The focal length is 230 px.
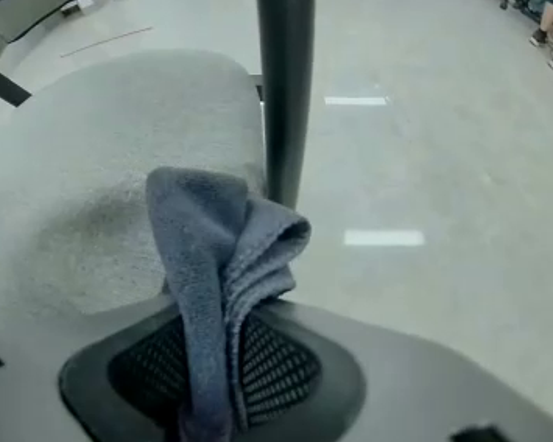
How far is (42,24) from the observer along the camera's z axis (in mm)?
1248

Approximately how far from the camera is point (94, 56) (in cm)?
94.1

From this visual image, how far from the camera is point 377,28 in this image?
3.048 feet

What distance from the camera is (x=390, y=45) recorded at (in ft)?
2.89

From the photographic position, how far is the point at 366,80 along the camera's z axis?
0.81 m

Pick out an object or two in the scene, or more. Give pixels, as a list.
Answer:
- pale grey seat [108, 195]

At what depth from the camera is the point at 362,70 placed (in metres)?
0.82
